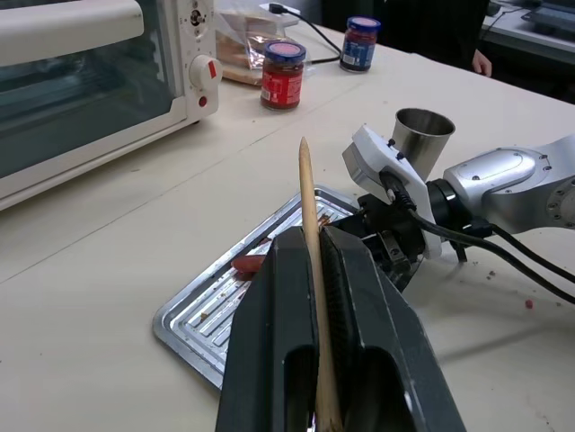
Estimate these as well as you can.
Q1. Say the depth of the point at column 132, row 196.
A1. From the lens, the point at column 132, row 196 is about 0.381 metres away.

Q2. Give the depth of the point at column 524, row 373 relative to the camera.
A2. Seen from the camera, the point at column 524, row 373 lies at a depth of 0.270 metres.

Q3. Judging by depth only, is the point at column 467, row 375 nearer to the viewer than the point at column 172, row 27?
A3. yes

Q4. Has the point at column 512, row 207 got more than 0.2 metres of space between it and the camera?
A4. yes

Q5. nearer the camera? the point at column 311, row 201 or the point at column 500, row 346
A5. Out of the point at column 311, row 201 and the point at column 500, row 346, closest to the camera is the point at column 311, row 201.

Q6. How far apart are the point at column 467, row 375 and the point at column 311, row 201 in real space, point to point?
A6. The point at column 311, row 201 lies at a distance from the point at column 467, row 375 of about 0.236 metres.

